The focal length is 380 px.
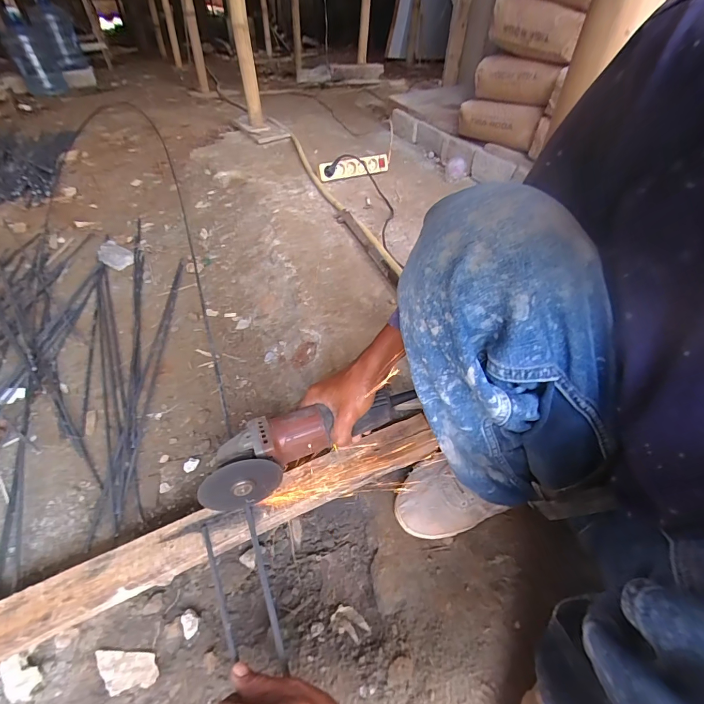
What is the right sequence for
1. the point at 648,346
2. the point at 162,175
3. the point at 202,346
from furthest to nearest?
1. the point at 162,175
2. the point at 202,346
3. the point at 648,346

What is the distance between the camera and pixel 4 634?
0.423m

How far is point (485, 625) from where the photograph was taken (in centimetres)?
46.1

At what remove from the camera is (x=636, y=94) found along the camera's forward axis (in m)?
0.213

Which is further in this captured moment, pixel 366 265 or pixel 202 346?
pixel 366 265

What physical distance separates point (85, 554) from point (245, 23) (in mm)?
1819

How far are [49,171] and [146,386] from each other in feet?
4.113

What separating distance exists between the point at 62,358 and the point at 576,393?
0.953 metres

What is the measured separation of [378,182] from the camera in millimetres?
1340

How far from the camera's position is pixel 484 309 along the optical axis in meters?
0.254

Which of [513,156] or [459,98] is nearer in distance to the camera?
[513,156]

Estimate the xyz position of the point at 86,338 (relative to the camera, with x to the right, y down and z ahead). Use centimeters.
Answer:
(-60.7, -3.0, 86.7)

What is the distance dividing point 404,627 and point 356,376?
31.3 cm

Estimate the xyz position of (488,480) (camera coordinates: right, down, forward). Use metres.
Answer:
(0.160, 0.150, 0.444)

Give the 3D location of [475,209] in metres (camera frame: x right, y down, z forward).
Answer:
(0.079, -0.091, 0.243)

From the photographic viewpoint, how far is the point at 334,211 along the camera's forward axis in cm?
116.1

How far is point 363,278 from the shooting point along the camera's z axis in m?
0.914

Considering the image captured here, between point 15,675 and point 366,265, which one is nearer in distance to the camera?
point 15,675

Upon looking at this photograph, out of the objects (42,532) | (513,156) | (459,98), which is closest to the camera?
(42,532)

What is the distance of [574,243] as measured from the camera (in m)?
0.239

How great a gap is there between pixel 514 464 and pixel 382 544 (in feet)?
0.681

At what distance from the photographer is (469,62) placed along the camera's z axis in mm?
1778

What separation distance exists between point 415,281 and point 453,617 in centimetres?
43.1
